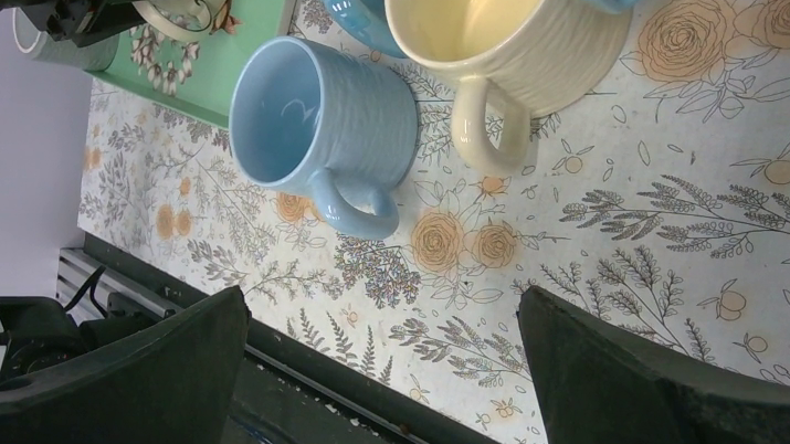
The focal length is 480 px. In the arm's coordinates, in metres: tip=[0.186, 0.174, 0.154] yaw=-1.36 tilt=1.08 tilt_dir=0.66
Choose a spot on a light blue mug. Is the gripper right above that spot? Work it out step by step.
Light blue mug: at (323, 106)
Going straight down, the gripper lands at: (555, 276)
Gap right in the image ~ -0.093 m
Gap up in the image ~ 0.094 m
Image right, in the arm's axes = (cos(yaw), sin(yaw)) = (cos(-1.36), sin(-1.36)) = (0.209, -0.978)
Image up, in the arm's axes = (-sin(yaw), cos(yaw)) = (0.978, 0.209)
Move = gap right * image right + gap up * image up = -0.093 * (0.209, -0.978) + 0.094 * (0.978, 0.209) = (0.072, 0.111) m
New position = tip + move = (0.186, 0.174) + (0.072, 0.111) = (0.258, 0.285) m
Length of the move = sqrt(0.072**2 + 0.111**2) = 0.132 m
Lined up (within 0.02 m)? 0.132 >= 0.02, so no
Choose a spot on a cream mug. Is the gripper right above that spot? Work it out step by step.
Cream mug: at (518, 43)
Going straight down, the gripper lands at: (555, 276)
Gap right in the image ~ 0.016 m (as if seen from straight overhead; perspective puts the point's pixel left of the landing spot)
Gap up in the image ~ 0.100 m
Image right, in the arm's axes = (cos(yaw), sin(yaw)) = (cos(-1.36), sin(-1.36)) = (0.209, -0.978)
Image up, in the arm's axes = (-sin(yaw), cos(yaw)) = (0.978, 0.209)
Move = gap right * image right + gap up * image up = 0.016 * (0.209, -0.978) + 0.100 * (0.978, 0.209) = (0.101, 0.005) m
New position = tip + move = (0.186, 0.174) + (0.101, 0.005) = (0.287, 0.179) m
Length of the move = sqrt(0.101**2 + 0.005**2) = 0.101 m
Lined up (within 0.02 m)? 0.101 >= 0.02, so no
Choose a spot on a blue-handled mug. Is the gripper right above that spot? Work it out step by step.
Blue-handled mug: at (365, 27)
Going straight down, the gripper lands at: (555, 276)
Gap right in the image ~ -0.066 m
Gap up in the image ~ 0.131 m
Image right, in the arm's axes = (cos(yaw), sin(yaw)) = (cos(-1.36), sin(-1.36)) = (0.209, -0.978)
Image up, in the arm's axes = (-sin(yaw), cos(yaw)) = (0.978, 0.209)
Move = gap right * image right + gap up * image up = -0.066 * (0.209, -0.978) + 0.131 * (0.978, 0.209) = (0.114, 0.092) m
New position = tip + move = (0.186, 0.174) + (0.114, 0.092) = (0.300, 0.266) m
Length of the move = sqrt(0.114**2 + 0.092**2) = 0.146 m
Lined up (within 0.02 m)? 0.146 >= 0.02, so no
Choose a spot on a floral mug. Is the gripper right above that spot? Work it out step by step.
Floral mug: at (199, 4)
Going straight down, the gripper lands at: (555, 276)
Gap right in the image ~ -0.315 m
Gap up in the image ~ 0.248 m
Image right, in the arm's axes = (cos(yaw), sin(yaw)) = (cos(-1.36), sin(-1.36)) = (0.209, -0.978)
Image up, in the arm's axes = (-sin(yaw), cos(yaw)) = (0.978, 0.209)
Move = gap right * image right + gap up * image up = -0.315 * (0.209, -0.978) + 0.248 * (0.978, 0.209) = (0.177, 0.360) m
New position = tip + move = (0.186, 0.174) + (0.177, 0.360) = (0.363, 0.534) m
Length of the move = sqrt(0.177**2 + 0.360**2) = 0.401 m
Lined up (within 0.02 m)? 0.401 >= 0.02, so no
